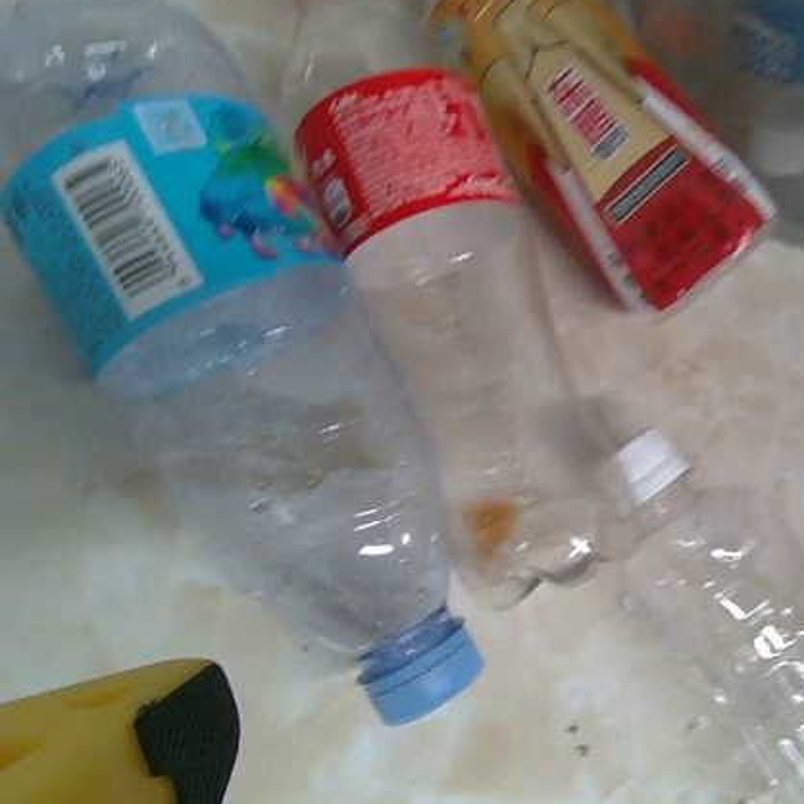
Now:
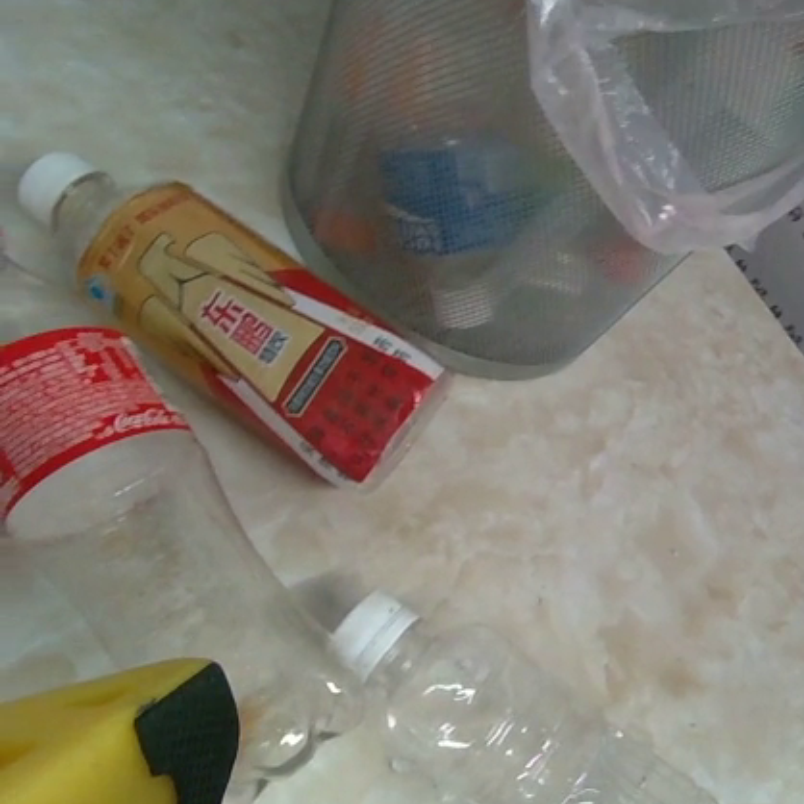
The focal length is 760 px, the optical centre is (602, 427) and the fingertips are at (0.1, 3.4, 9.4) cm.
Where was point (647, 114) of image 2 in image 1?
out of view
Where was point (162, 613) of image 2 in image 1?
[447, 392]
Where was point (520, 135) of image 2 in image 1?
out of view
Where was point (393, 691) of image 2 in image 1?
[648, 533]
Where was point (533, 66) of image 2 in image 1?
out of view
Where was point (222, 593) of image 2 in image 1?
[504, 387]
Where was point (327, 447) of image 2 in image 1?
[638, 264]
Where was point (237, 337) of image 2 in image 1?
[578, 122]
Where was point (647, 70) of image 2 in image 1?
out of view
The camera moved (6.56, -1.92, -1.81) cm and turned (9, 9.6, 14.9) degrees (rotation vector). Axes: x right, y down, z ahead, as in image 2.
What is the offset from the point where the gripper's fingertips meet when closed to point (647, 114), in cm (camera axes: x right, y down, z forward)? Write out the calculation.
Same point in image 1: out of view, so can't triangulate
Depth by eye ≈ 28.1 cm
Right of the camera = (x − centre x) × depth / focal length = (647 − 602) × 28.1 / 760 = 1.7 cm
Down from the camera = (y − centre y) × depth / focal length = (114 − 427) × 28.1 / 760 = -11.6 cm
From the fingertips = (right, down, depth) − fingertips = (1.7, -11.6, 28.1) − (0.1, 3.4, 9.4) = (1.6, -15.0, 18.7) cm
Between the fingers? no
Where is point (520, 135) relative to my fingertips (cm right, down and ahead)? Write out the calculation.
Same point in image 1: out of view, so can't triangulate
Depth by eye ≈ 30.1 cm
Right of the camera = (x − centre x) × depth / focal length = (520 − 602) × 30.1 / 760 = -3.2 cm
Down from the camera = (y − centre y) × depth / focal length = (135 − 427) × 30.1 / 760 = -11.6 cm
From the fingertips = (right, down, depth) − fingertips = (-3.2, -11.6, 30.1) − (0.1, 3.4, 9.4) = (-3.3, -15.0, 20.7) cm
Between the fingers? no
